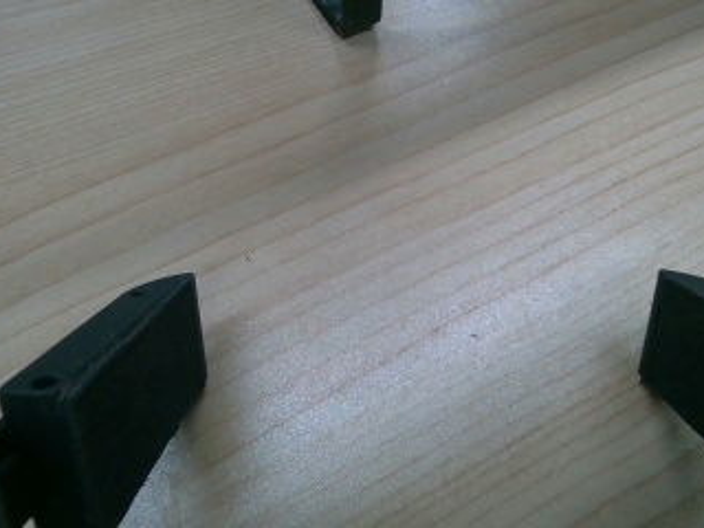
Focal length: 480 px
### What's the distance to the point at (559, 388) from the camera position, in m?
0.126

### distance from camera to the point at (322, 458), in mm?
122

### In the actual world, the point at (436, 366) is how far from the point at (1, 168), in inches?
6.4

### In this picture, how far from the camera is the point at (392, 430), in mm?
124

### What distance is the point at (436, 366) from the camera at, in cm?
13.1

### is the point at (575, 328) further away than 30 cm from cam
No

